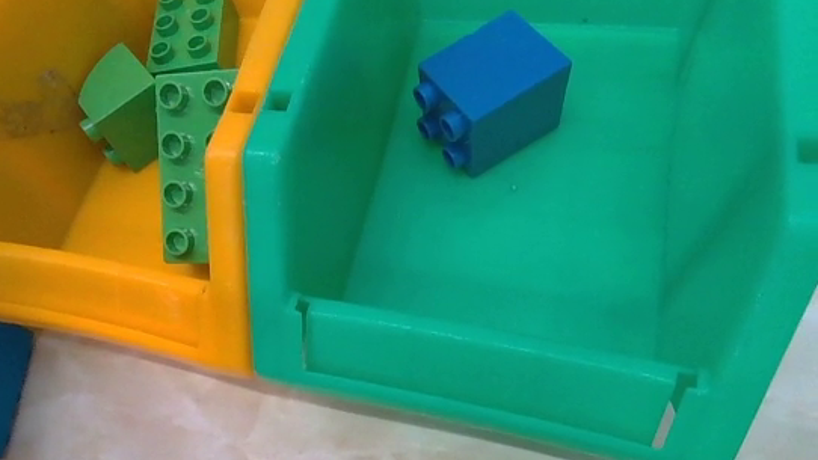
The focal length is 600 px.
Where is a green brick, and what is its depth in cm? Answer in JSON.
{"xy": [115, 100], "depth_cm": 22.4}
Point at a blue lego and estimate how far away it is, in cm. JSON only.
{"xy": [491, 92], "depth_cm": 18.9}
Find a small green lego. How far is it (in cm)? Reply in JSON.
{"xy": [195, 23], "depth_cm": 24.7}
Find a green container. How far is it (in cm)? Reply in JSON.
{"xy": [598, 296], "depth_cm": 18.6}
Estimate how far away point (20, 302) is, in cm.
19.3
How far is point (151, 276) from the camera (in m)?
0.17
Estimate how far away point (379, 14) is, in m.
0.19
